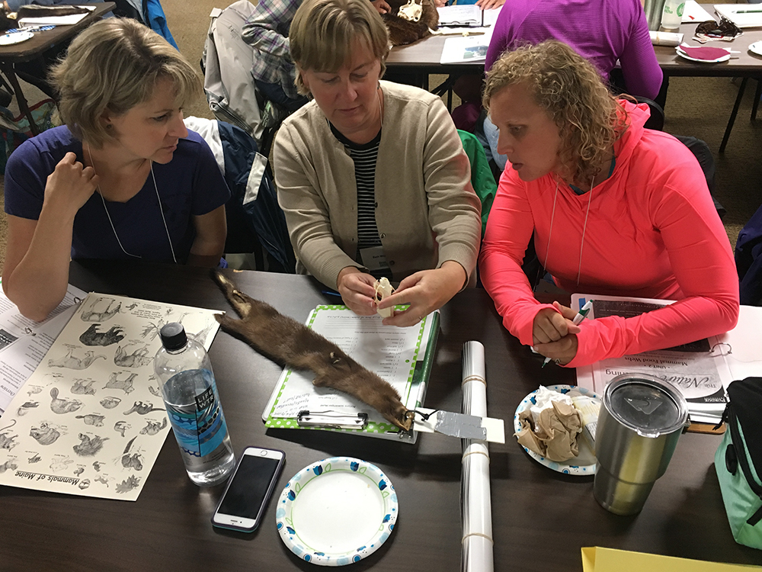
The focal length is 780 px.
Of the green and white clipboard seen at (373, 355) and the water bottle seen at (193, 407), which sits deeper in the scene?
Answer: The green and white clipboard.
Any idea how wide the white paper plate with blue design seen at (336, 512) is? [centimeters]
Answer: 16.1 cm.
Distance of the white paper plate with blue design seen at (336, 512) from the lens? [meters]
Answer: 1.019 m.
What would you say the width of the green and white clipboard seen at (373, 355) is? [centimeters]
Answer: 23.3 cm.
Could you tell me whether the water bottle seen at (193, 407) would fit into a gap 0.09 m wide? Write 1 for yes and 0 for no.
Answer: 1
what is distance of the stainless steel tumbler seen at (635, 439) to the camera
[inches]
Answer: 36.0 in.
